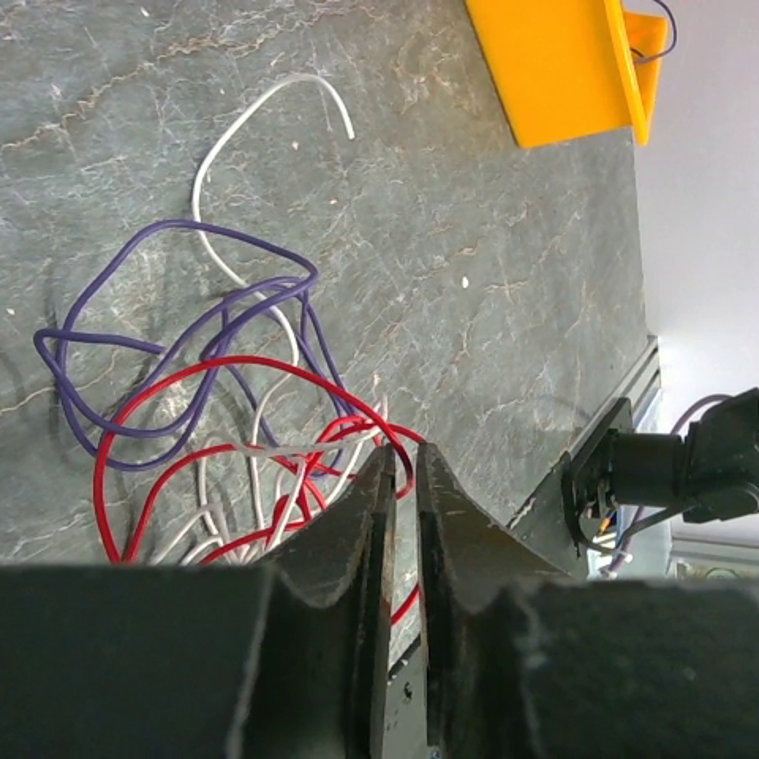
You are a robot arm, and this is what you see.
**How far do I need to slide sideways to line up with the yellow bin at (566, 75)? Tell me briefly.**
Close to 8.9 cm to the right.

